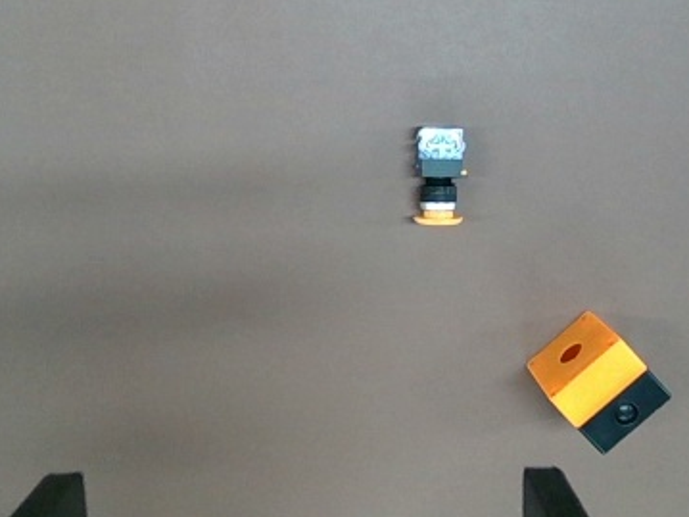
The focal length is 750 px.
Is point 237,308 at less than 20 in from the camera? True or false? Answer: false
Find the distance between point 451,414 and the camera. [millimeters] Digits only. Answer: 647
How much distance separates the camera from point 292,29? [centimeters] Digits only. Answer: 57.0
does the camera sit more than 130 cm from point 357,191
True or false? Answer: false
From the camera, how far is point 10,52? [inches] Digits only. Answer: 22.5
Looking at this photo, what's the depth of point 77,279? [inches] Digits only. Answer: 24.2
